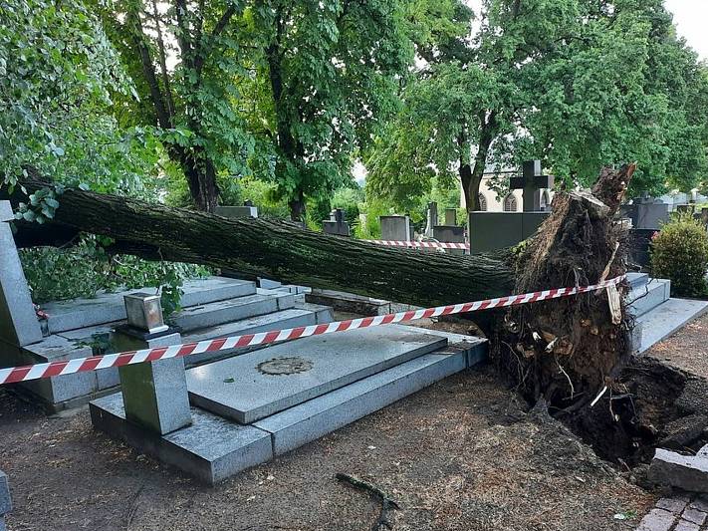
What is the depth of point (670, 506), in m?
3.039
